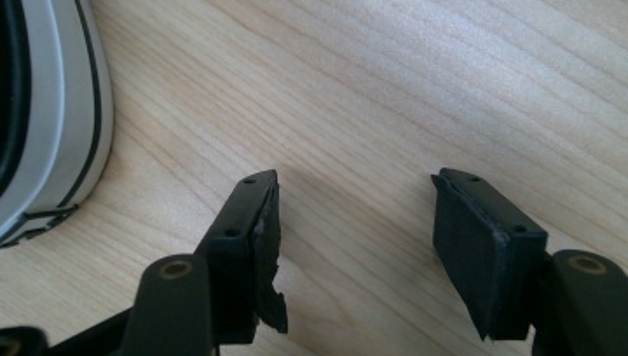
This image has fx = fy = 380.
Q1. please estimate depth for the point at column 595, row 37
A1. About 10.3 centimetres

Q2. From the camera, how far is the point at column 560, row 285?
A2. About 6.0 centimetres

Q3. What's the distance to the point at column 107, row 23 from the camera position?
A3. About 11.0 centimetres

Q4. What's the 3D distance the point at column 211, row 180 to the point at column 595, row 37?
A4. About 11.7 centimetres

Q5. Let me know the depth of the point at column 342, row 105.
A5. About 10.8 centimetres

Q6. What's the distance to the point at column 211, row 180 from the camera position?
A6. About 11.1 centimetres

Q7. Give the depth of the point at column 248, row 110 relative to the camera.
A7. About 11.0 centimetres

